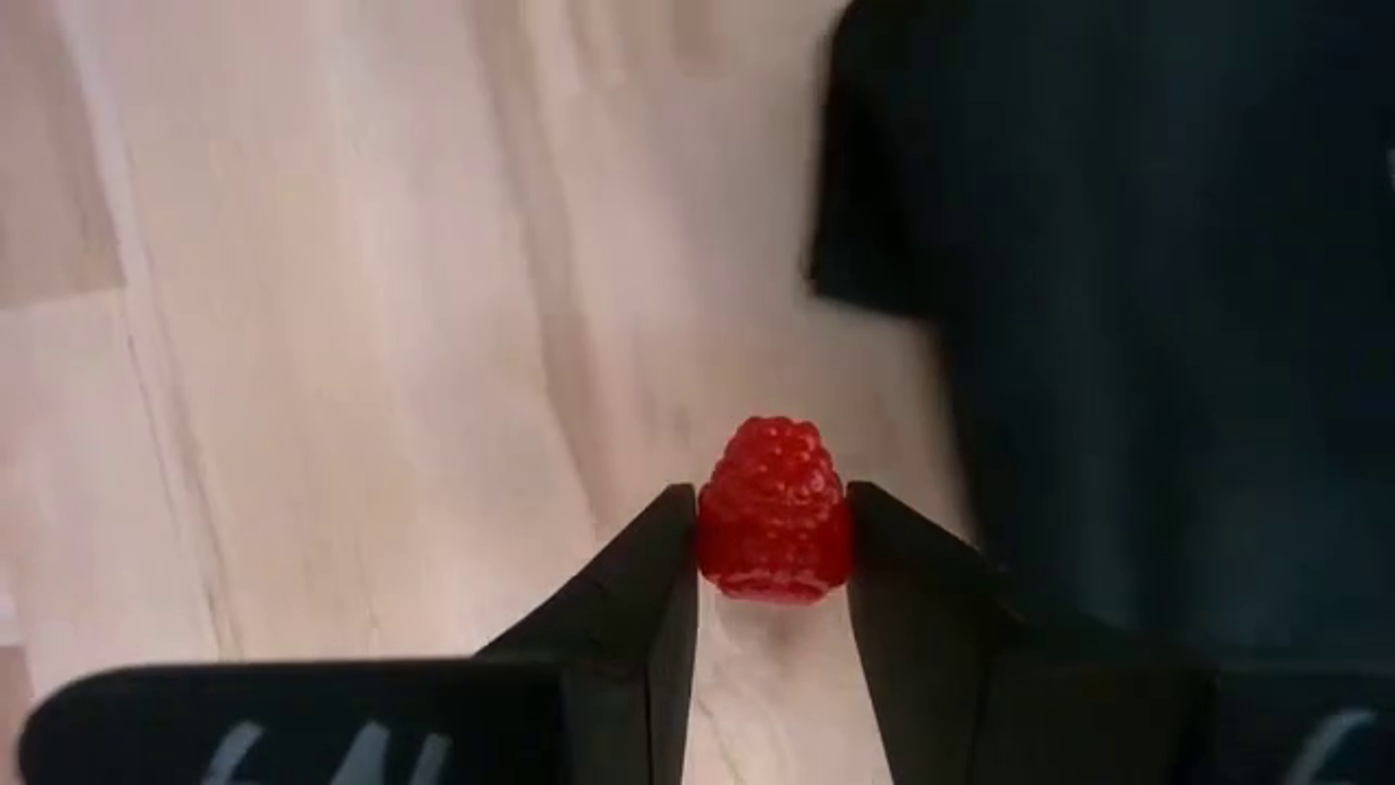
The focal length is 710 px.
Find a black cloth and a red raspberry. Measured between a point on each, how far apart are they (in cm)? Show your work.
Black cloth: at (1106, 197), depth ≈ 12.9 cm
Red raspberry: at (772, 504), depth ≈ 9.6 cm
Gap across the image ≈ 8.2 cm
Depth gap = 12.9 - 9.6 = 3.3 cm
Total distance = √(gap across the image² + depth gap²) = √(8.2² + 3.3²) = 8.8 cm
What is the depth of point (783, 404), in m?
0.151
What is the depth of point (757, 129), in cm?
15.0
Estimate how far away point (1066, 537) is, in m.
0.133
